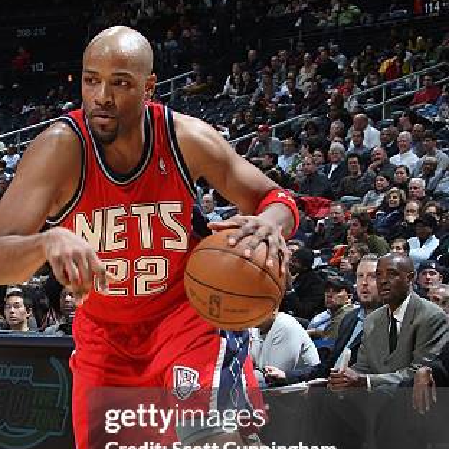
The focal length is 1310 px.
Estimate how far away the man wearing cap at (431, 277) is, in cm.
872.7
